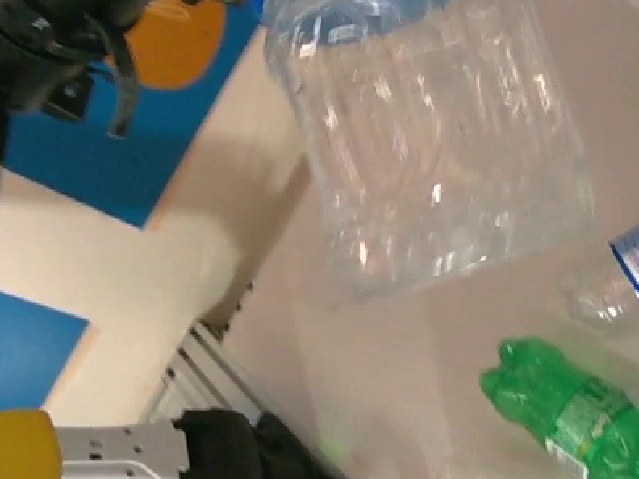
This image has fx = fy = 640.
[request] Which is the far one, the spot at pixel (604, 131) or the spot at pixel (146, 357)?
[reply] the spot at pixel (146, 357)
[request] Of the spot at pixel (580, 462) and the spot at pixel (141, 458), which sits deeper in the scene?
[reply] the spot at pixel (141, 458)
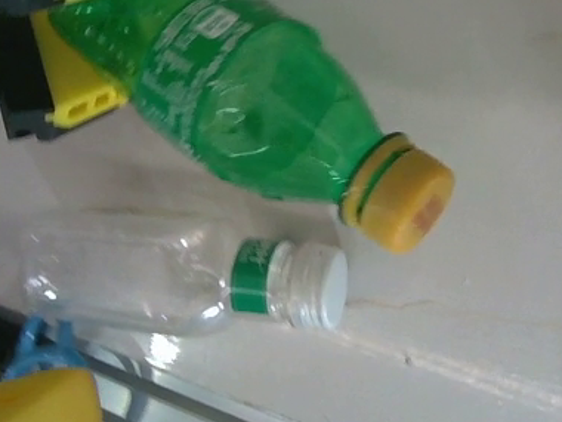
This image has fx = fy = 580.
[request] Which is the far one, the spot at pixel (102, 298) or the spot at pixel (89, 82)?
[reply] the spot at pixel (102, 298)
[request] Of the spot at pixel (153, 231) and the spot at pixel (252, 131), which sits deeper in the scene?
[reply] the spot at pixel (153, 231)
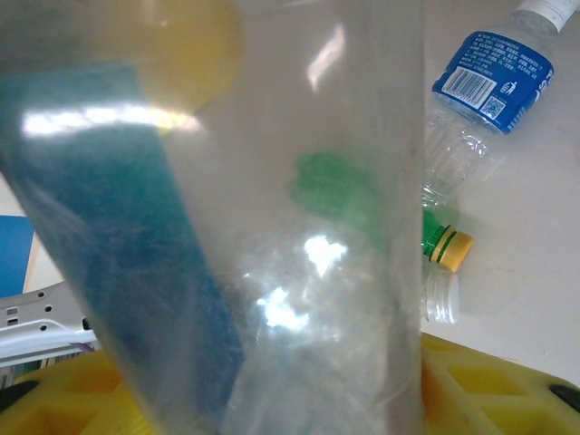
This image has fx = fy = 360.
[request] Which is the far one, the spot at pixel (507, 82) or the spot at pixel (436, 43)?
[reply] the spot at pixel (436, 43)
[request] Of the spot at pixel (51, 389) and the spot at pixel (480, 140), which sits deeper in the scene?
[reply] the spot at pixel (480, 140)
